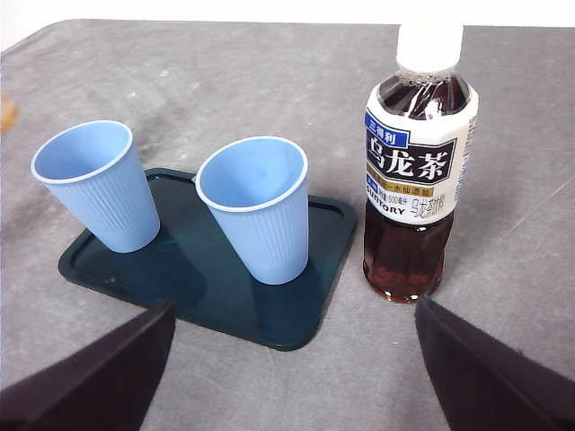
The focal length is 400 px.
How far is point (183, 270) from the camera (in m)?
0.369
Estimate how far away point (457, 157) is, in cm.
21.9
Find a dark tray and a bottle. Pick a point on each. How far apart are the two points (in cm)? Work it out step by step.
Dark tray: at (190, 265), depth ~ 37.2 cm
Bottle: at (422, 109), depth ~ 20.5 cm
Difference in the image plane ~ 18.8 cm
Depth difference = 37.2 - 20.5 = 16.7 cm
Straight-line distance = sqrt(difference in the image plane**2 + depth difference**2) = sqrt(18.8**2 + 16.7**2) = 25.1 cm
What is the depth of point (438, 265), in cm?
29.7
